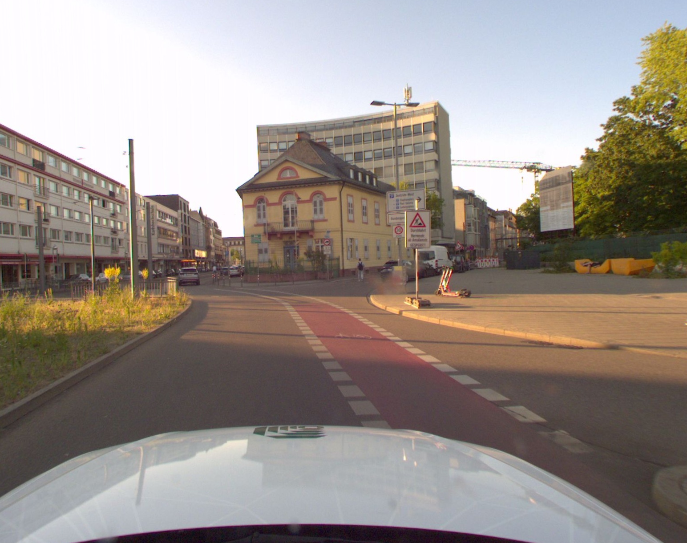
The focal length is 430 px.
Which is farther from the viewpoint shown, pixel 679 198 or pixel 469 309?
pixel 679 198

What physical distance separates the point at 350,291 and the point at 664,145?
35584mm

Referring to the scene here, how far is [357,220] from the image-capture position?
144 ft

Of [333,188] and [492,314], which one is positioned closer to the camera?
[492,314]

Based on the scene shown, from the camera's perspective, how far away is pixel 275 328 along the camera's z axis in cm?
1093

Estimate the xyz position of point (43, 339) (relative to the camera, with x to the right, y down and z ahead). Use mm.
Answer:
(-5735, 1296, 7534)

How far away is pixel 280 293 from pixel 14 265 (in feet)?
91.1

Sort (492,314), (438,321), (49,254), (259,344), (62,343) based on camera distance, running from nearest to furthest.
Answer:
(62,343)
(259,344)
(438,321)
(492,314)
(49,254)

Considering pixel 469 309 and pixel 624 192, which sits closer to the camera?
pixel 469 309

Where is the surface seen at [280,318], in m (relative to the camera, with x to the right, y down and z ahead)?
(-1.99, 1.41, 13.06)

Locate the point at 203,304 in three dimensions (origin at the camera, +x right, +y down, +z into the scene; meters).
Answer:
(-5.86, 1.35, 17.18)

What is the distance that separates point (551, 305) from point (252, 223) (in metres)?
31.4

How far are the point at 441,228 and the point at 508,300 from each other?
201 ft

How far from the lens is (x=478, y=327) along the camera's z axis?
1072 cm

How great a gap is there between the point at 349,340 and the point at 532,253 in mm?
35769

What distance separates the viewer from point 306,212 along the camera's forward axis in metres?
40.7

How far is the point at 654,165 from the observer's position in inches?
1770

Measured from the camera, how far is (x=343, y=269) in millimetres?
40784

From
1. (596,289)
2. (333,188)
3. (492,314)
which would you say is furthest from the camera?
(333,188)

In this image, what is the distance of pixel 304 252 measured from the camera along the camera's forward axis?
4088 centimetres

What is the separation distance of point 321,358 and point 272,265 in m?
32.1

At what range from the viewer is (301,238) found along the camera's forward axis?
40773 millimetres

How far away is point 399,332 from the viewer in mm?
10639
